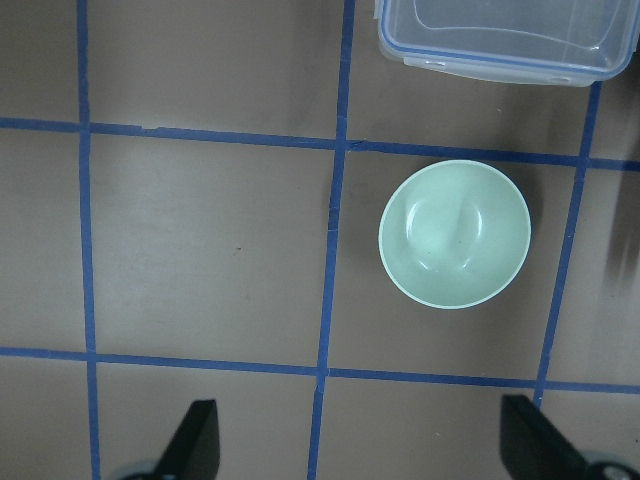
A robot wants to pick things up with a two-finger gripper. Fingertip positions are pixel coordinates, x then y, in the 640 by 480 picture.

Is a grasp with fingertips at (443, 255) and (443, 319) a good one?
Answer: Yes

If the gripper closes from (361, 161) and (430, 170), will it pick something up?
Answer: No

